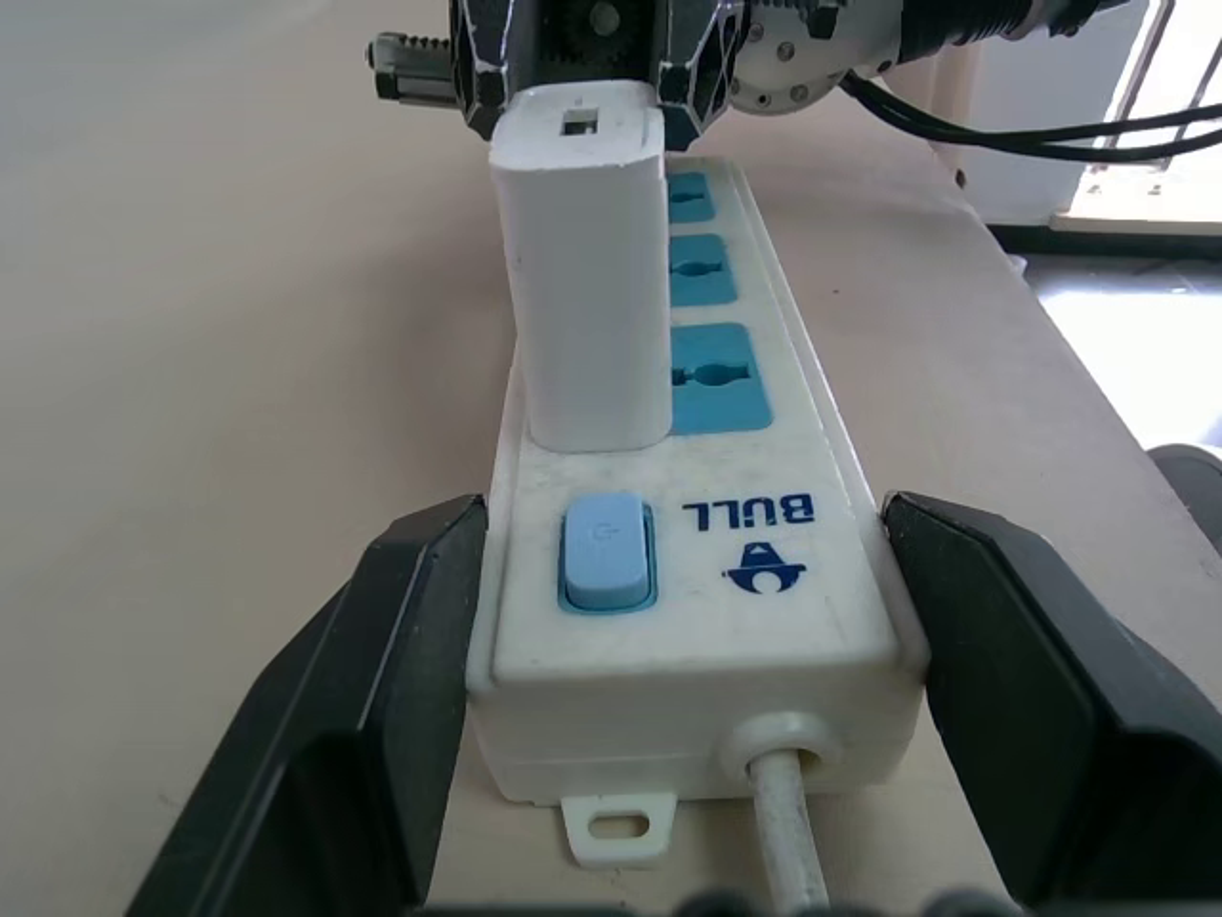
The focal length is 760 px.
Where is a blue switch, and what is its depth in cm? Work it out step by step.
Pixel: (606, 554)
Edges: (560, 553), (652, 553)
Size in the image = 652 - 560 = 92 px
True size ≈ 1.2 cm
Depth = focal length * true size / size in the image = 760 * 1.2 / 92 = 9.9 cm
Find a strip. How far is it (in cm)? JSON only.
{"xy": [764, 518], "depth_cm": 10.8}
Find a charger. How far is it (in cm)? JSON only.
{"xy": [583, 268], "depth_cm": 10.2}
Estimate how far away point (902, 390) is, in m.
0.193
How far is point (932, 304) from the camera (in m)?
0.228
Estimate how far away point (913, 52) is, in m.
0.228
